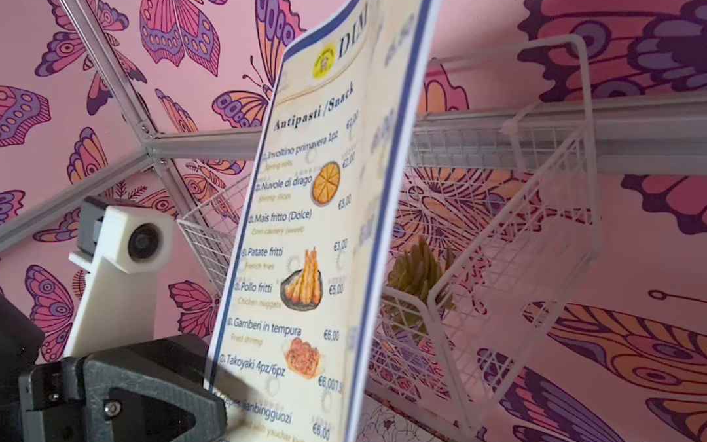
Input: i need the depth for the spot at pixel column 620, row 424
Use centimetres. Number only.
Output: 40
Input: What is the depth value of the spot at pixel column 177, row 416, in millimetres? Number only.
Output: 226
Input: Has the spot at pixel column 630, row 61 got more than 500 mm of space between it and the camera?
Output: No
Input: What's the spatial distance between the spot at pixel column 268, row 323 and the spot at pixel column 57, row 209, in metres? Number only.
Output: 0.73
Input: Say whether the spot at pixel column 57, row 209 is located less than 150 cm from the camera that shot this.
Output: Yes
